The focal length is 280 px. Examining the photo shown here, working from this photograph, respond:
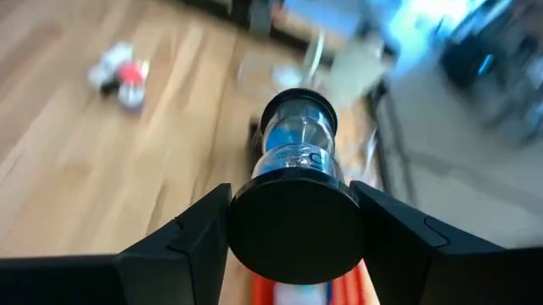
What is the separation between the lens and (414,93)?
2.61 meters

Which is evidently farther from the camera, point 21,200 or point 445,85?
point 445,85

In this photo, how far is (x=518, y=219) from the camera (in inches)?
88.50

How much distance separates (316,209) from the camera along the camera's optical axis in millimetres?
83

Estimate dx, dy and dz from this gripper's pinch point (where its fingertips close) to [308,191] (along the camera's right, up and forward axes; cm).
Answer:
(0.1, 0.6, -2.7)

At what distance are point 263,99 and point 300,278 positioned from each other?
0.48 metres

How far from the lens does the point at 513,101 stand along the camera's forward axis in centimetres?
274.5

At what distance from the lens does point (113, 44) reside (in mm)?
473

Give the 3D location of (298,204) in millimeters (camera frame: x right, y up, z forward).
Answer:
(8, -16, 83)

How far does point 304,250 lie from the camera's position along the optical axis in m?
0.09

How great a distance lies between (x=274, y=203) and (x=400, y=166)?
213.0 cm

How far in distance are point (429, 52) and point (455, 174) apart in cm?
178.3

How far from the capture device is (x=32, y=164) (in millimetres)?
333

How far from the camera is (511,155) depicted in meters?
2.78

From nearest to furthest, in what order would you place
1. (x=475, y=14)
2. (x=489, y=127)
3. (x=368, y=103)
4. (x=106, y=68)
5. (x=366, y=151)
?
(x=106, y=68)
(x=366, y=151)
(x=368, y=103)
(x=489, y=127)
(x=475, y=14)

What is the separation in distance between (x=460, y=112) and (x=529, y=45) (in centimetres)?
96.6

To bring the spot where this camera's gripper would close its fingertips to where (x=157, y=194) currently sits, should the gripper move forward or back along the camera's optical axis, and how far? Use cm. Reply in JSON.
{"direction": "forward", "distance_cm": 26.6}

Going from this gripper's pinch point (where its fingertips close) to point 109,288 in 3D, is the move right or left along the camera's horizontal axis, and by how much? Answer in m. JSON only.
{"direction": "left", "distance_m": 0.032}

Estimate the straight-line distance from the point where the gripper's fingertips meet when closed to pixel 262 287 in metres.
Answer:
0.30

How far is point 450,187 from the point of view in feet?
6.93

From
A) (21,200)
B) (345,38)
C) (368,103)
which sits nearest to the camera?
(21,200)

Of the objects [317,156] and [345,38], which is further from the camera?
[345,38]

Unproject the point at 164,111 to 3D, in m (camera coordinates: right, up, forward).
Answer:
(-0.172, 0.063, 0.447)

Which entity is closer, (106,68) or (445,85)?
(106,68)

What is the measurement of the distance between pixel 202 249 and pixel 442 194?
237.3 centimetres

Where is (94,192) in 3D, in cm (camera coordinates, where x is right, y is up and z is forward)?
(-22.2, -5.4, 34.6)

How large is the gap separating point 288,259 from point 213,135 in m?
0.39
